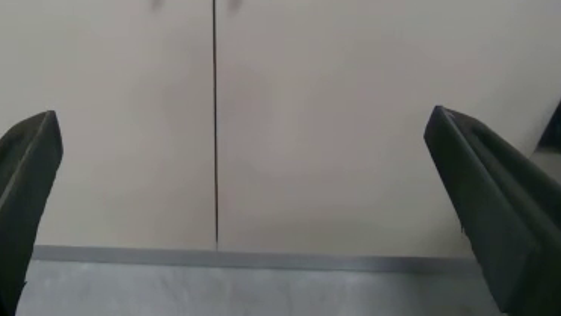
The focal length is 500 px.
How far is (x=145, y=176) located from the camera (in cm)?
63.4

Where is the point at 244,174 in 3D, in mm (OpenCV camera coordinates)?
(-49, 21, 643)

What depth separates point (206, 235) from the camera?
722mm

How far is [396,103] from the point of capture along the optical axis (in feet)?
1.901

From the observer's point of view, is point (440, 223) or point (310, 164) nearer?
point (310, 164)

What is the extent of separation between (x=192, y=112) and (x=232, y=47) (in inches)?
3.79

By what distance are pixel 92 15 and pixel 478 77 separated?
1.336 feet

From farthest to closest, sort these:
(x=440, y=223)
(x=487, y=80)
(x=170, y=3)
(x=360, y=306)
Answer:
(x=360, y=306) > (x=440, y=223) > (x=487, y=80) > (x=170, y=3)

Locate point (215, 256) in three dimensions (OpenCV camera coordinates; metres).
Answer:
(-0.113, 0.165, 0.843)

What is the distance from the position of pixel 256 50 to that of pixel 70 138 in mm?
255

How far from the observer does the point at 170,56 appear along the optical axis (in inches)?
20.35

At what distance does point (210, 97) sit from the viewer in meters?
0.557

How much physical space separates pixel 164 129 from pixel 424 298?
52.9cm

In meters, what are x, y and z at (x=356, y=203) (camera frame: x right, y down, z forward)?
(0.097, 0.060, 0.691)

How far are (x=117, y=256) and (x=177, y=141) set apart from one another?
1.116ft

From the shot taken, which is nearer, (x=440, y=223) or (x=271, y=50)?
(x=271, y=50)

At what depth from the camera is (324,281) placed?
866mm

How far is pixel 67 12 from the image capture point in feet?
1.550

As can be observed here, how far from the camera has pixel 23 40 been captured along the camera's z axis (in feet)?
1.599

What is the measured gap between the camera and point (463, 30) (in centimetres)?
52.3

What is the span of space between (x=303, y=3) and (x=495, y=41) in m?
0.200

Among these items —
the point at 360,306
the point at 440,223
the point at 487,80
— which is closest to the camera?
the point at 487,80
